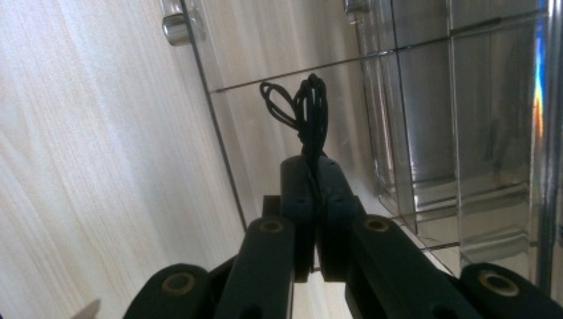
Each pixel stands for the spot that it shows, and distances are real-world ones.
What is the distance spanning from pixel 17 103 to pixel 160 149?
0.244 ft

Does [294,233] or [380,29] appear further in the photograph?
[380,29]

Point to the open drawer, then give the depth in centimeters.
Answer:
[279, 55], 14.9 centimeters

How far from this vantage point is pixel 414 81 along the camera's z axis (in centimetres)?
15.6

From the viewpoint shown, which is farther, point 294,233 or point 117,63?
point 117,63

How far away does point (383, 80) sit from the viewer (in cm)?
15.5

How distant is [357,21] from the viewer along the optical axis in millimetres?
146

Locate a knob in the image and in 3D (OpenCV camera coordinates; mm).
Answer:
(173,27), at (-54, -66, 144)

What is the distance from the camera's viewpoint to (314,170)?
0.096 meters

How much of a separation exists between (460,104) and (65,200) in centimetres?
22.8

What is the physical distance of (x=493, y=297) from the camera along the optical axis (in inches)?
2.08

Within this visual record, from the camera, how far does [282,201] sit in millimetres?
82

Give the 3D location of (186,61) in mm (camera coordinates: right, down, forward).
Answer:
(-49, -50, 149)

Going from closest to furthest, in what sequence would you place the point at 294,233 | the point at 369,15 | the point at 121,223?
1. the point at 294,233
2. the point at 369,15
3. the point at 121,223

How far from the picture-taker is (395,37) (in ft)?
0.489

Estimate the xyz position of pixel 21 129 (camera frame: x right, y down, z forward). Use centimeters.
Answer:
(-13.8, -1.6, 15.2)

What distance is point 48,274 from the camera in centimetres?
17.6

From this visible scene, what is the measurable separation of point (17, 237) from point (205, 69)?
0.148 m

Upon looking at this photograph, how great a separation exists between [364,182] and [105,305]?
0.182 meters
